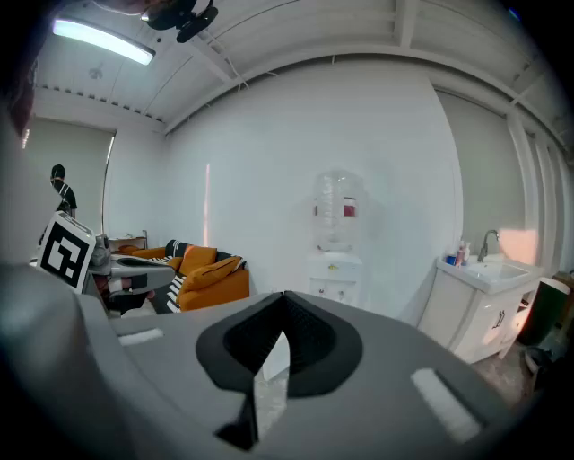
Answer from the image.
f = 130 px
**Guess how far the surface at (199, 133) is from the lens.**
164.9 centimetres

**The surface at (239, 252) — depth?**
139.7 centimetres

**Check which of the surface at (190, 120) and the surface at (168, 309) is farther from the camera.**
The surface at (190, 120)

**What's the spatial distance between the surface at (289, 175) and the surface at (190, 120)?**
234.7 centimetres

